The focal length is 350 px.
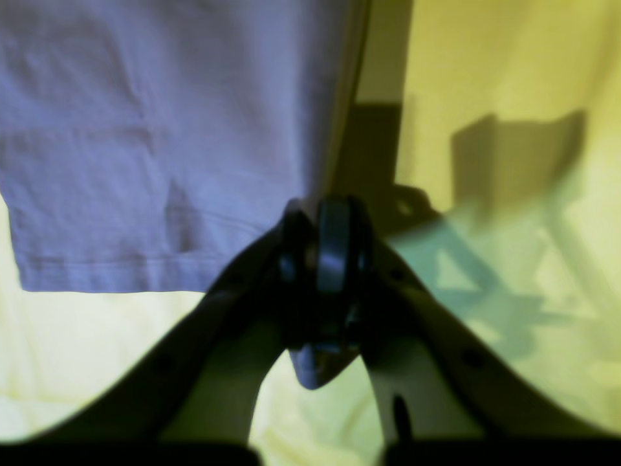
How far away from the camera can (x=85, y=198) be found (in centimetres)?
18.6

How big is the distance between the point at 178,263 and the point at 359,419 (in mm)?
128

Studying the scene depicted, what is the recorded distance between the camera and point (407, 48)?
5.37 inches

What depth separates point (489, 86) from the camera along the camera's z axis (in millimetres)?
131

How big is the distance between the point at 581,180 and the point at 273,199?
12.3 centimetres

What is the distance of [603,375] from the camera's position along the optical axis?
0.480 ft

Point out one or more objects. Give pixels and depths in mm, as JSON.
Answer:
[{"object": "cloth", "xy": [156, 130], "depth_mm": 168}]

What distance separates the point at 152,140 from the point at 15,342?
21.2 cm

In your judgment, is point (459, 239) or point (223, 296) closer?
point (223, 296)

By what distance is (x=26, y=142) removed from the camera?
0.610ft

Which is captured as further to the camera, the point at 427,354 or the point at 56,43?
the point at 56,43

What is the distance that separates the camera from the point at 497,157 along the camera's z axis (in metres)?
0.137

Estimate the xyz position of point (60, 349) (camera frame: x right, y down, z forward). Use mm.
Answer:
(-176, 83, 250)

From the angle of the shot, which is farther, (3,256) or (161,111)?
(3,256)

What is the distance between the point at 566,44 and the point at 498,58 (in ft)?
0.072

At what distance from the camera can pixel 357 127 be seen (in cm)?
14.3

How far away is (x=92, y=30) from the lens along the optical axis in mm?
168

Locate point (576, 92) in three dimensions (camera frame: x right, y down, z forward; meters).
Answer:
(0.096, -0.050, 0.124)
